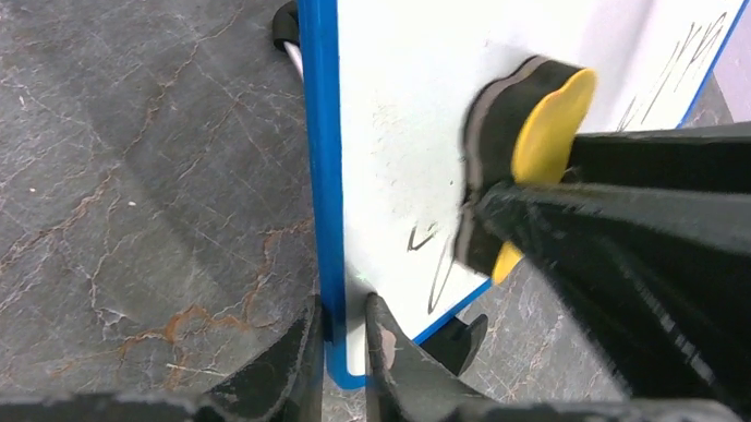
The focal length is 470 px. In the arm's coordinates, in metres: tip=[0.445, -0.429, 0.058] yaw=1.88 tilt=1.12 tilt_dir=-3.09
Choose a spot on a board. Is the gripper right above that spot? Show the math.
Board: at (404, 46)
Going straight down, the gripper lands at: (291, 313)
Gap right in the image ≈ -0.016 m (as if seen from straight overhead; perspective puts the point's pixel right of the landing spot)
Gap up in the image ≈ 0.051 m
Image right, in the arm's axes = (cos(yaw), sin(yaw)) = (cos(1.88), sin(1.88)) = (-0.304, 0.953)
Image up, in the arm's axes = (-sin(yaw), cos(yaw)) = (-0.953, -0.304)
Move = gap right × image right + gap up × image up = -0.016 × (-0.304, 0.953) + 0.051 × (-0.953, -0.304) = (-0.044, -0.031) m
New position = tip + move = (0.445, -0.429) + (-0.044, -0.031) = (0.401, -0.460) m
Length of the move = √((-0.044)² + (-0.031)²) = 0.054 m
Lined up (within 0.02 m)? 0.054 ≥ 0.02, so no
